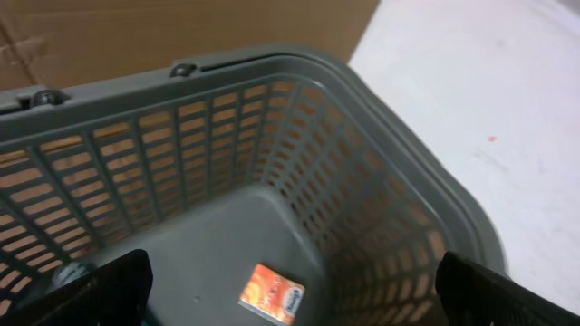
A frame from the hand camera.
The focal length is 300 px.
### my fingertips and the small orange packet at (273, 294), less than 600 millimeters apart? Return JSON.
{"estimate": true}

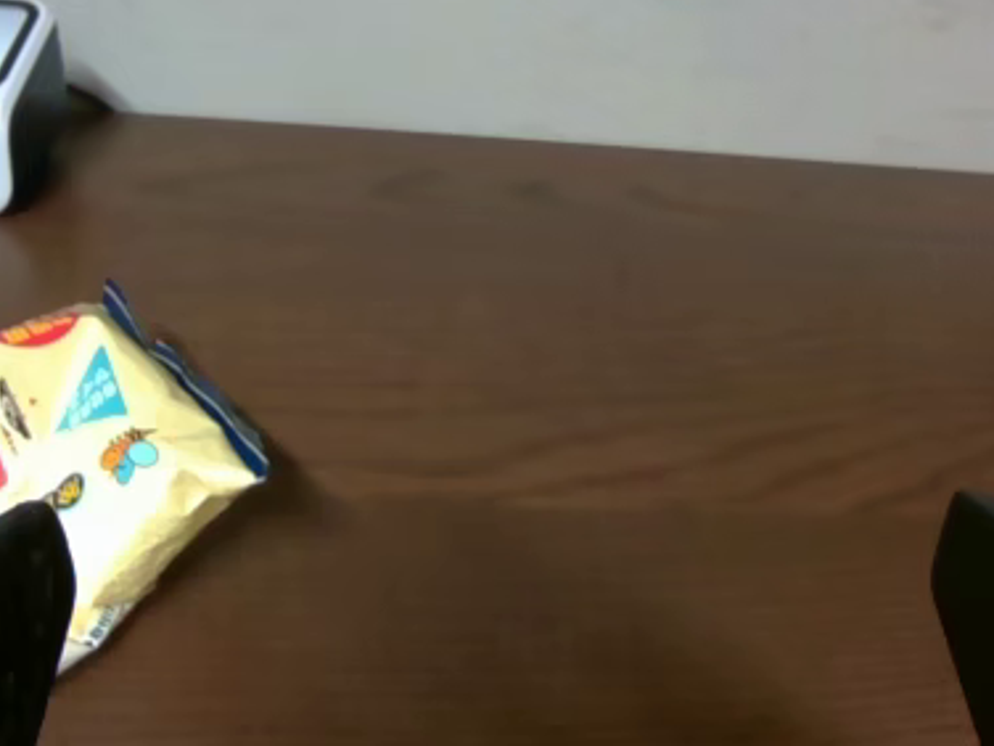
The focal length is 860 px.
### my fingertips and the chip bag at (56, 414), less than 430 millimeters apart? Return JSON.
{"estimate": true}

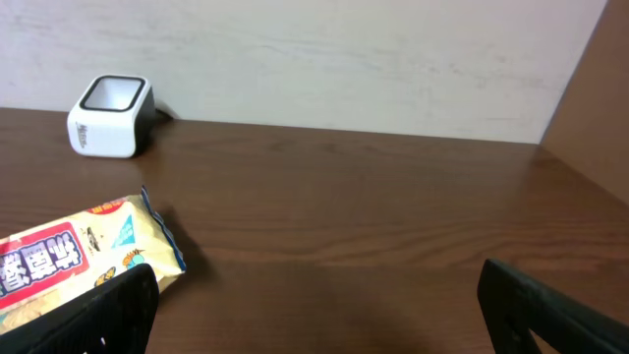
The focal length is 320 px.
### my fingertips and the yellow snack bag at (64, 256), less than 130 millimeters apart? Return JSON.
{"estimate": false}

